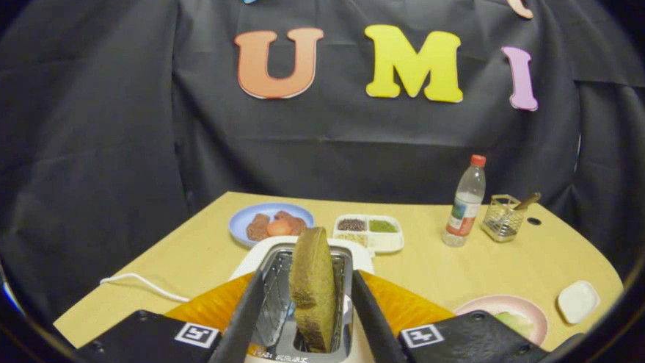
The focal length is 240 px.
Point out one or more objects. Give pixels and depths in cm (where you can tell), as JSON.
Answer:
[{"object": "white compartment tray", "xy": [369, 234], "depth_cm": 52.1}, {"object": "white cord", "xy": [156, 289]}, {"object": "small white dish", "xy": [577, 300]}, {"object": "blue plate", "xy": [248, 214], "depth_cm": 59.4}, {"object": "pink plate", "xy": [513, 306]}, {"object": "red cap", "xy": [479, 162], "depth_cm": 41.0}]

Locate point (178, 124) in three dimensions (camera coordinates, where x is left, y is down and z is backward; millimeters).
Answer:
(517, -227, -712)

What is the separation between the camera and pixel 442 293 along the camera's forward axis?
0.327 m

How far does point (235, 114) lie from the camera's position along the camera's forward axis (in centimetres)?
76.3

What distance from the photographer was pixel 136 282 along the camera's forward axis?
29.1 centimetres

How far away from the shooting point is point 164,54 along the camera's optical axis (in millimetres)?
550

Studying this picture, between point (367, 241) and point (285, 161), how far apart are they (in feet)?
1.508

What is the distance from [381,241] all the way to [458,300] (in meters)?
0.233

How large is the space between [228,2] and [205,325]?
106.8cm

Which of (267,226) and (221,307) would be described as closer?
(221,307)

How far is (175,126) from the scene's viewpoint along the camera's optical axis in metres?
0.707

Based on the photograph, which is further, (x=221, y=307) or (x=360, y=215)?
(x=360, y=215)

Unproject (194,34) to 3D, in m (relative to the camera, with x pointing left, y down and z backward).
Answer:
(0.466, -0.604, -0.592)

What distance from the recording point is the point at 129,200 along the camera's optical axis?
55.9cm

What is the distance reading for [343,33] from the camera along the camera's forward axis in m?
0.671

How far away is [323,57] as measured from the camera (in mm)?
709

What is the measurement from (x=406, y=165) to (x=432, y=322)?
0.780 metres

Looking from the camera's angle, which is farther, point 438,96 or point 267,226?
point 438,96
